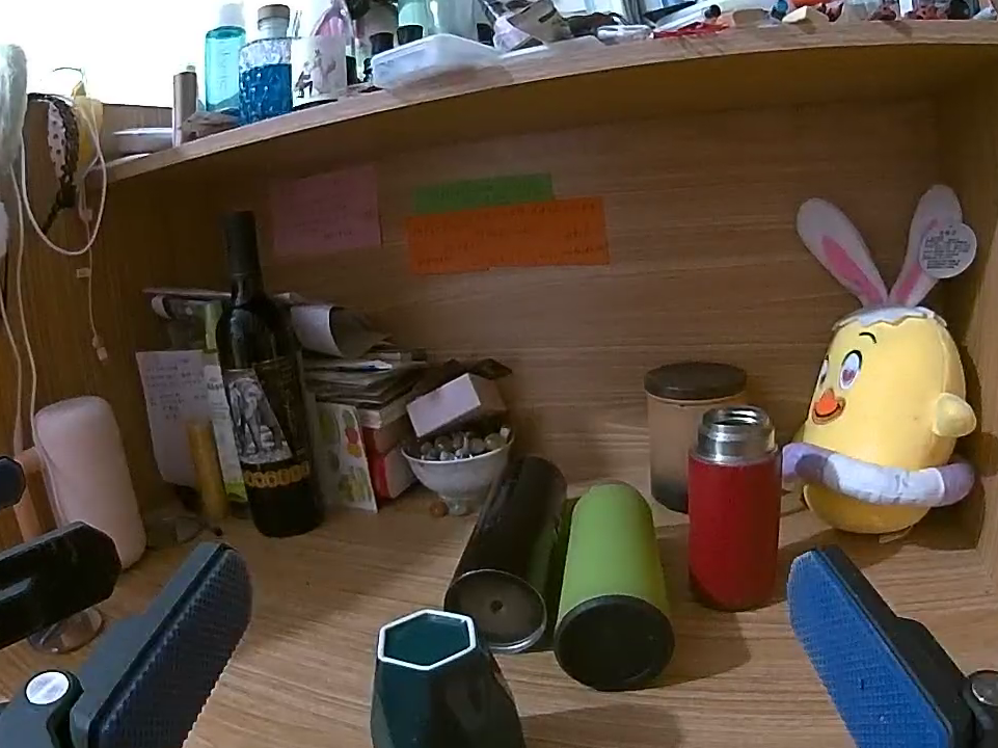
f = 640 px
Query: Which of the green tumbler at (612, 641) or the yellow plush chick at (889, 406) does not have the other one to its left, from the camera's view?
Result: the green tumbler
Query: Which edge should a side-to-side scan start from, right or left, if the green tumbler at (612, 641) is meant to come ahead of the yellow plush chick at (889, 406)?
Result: left
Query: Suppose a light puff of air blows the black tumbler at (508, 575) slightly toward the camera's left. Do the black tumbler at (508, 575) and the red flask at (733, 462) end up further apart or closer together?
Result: further apart
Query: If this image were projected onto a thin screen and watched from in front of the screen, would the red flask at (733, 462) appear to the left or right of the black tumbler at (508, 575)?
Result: right
